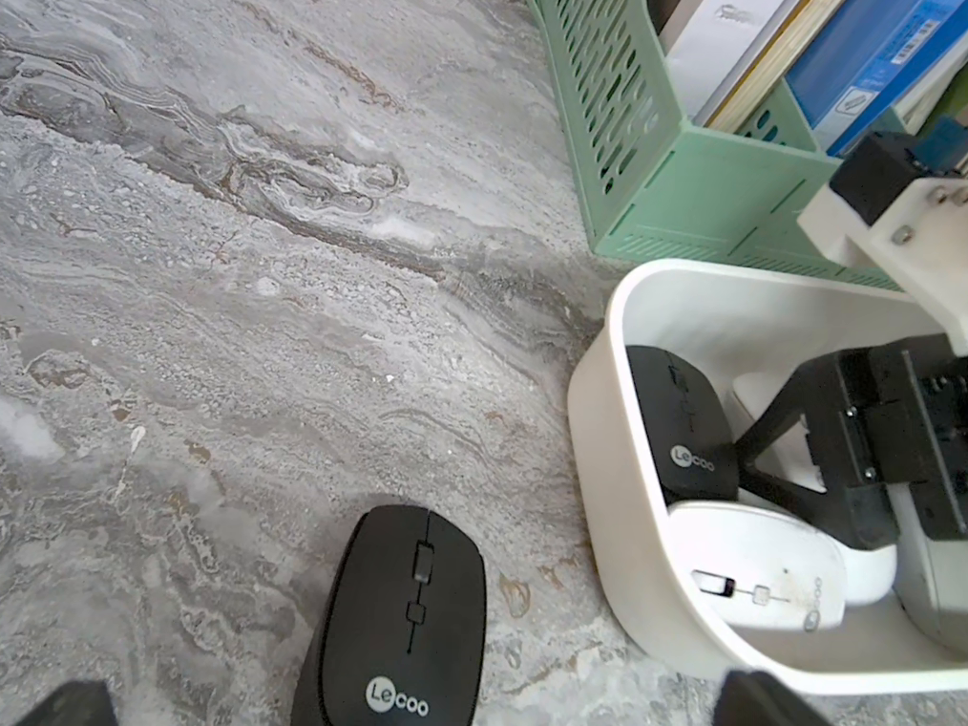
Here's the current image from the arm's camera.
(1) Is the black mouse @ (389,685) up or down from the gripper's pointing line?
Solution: Down
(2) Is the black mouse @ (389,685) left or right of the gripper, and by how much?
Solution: 8 millimeters left
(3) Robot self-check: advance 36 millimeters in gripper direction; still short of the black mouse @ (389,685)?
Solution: Yes
